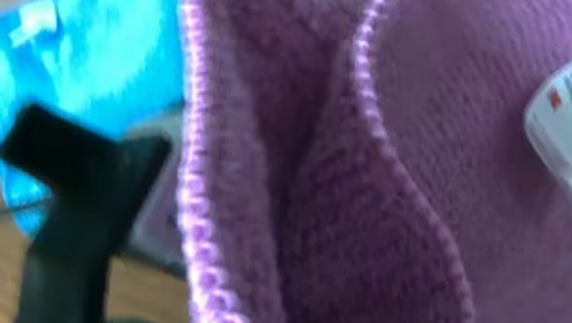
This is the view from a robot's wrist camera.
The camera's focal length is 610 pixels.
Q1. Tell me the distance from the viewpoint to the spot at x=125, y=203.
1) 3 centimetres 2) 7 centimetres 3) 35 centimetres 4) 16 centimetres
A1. 4) 16 centimetres

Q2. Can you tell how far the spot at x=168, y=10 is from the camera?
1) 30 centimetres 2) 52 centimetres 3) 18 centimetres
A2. 1) 30 centimetres

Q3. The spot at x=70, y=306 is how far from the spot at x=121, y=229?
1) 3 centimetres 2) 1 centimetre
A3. 1) 3 centimetres

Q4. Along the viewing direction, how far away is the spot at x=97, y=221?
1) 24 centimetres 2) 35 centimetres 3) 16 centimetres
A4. 3) 16 centimetres

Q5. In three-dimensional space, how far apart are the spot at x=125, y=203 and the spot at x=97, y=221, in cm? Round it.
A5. 1 centimetre

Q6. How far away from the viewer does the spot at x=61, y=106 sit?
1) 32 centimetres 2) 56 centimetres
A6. 1) 32 centimetres

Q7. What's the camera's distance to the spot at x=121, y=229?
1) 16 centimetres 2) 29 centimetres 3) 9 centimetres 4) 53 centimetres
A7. 1) 16 centimetres

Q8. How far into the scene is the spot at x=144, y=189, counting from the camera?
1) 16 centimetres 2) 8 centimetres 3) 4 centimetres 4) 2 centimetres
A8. 1) 16 centimetres

